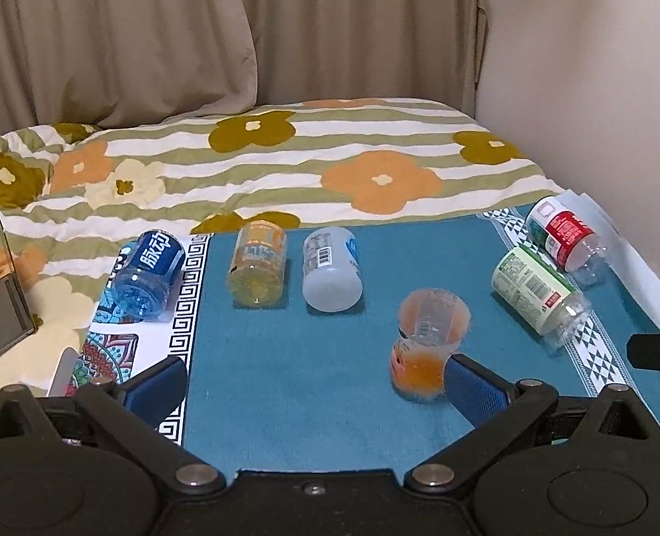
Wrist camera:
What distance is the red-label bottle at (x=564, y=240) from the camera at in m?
0.436 metres
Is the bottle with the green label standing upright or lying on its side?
The bottle with the green label is lying on its side.
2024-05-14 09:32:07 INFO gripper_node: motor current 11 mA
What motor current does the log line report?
11 mA
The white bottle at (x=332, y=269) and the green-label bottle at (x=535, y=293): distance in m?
0.207 metres
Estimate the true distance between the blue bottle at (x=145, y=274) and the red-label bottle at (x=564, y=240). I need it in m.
0.484 metres
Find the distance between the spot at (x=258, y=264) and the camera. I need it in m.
0.388 metres
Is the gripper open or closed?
The gripper is open, with a wide gap between its two fingers.
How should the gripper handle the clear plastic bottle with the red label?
Grip it gently around its body so the thin plastic is not crushed.
